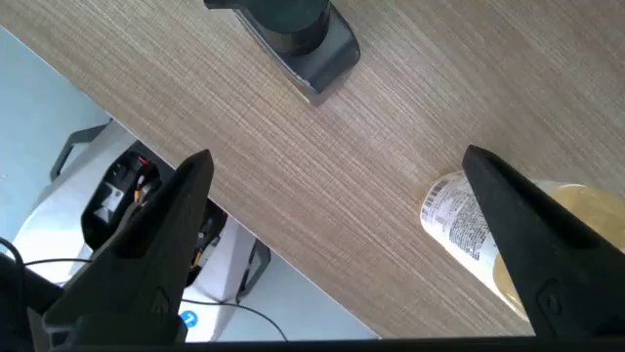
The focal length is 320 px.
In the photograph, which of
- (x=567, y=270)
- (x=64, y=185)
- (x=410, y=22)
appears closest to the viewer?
(x=567, y=270)

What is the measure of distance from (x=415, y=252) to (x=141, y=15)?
11.50 inches

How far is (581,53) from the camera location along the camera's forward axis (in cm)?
25.0

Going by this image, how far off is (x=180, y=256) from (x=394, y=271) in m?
0.222

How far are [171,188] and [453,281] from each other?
0.259 meters

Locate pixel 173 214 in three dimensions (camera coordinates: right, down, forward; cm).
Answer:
(-3.7, 1.1, 8.6)

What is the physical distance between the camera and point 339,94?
253 mm

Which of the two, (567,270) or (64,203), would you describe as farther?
(64,203)

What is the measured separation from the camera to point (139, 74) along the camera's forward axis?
25.2 cm

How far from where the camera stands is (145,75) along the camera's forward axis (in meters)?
0.252

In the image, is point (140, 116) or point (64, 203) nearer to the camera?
point (140, 116)

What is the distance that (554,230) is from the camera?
0.079m

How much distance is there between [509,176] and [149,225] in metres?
0.106

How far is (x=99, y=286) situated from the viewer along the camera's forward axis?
0.219ft

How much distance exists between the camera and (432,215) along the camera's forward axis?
0.793 ft

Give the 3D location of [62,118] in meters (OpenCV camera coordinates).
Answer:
(-0.813, -0.183, 1.036)

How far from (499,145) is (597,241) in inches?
8.20

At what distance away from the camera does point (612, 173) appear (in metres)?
0.263

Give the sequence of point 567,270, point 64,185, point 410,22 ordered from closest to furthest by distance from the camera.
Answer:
1. point 567,270
2. point 410,22
3. point 64,185

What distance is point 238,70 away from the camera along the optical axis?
0.252 m

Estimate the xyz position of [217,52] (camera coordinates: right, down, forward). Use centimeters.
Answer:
(-7.3, -9.6, 25.0)

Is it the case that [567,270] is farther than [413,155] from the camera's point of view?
No

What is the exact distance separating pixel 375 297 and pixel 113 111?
267mm
